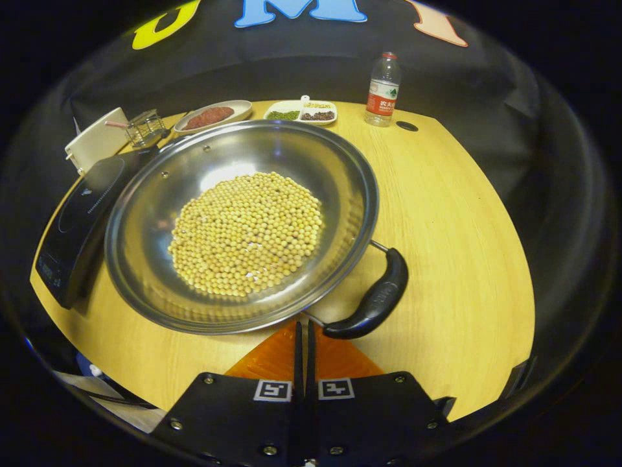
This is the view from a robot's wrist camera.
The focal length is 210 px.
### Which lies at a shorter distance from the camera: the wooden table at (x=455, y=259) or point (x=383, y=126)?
wooden table at (x=455, y=259)

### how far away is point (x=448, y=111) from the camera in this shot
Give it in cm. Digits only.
42.5

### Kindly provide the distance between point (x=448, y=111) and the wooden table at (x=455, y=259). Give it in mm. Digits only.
568

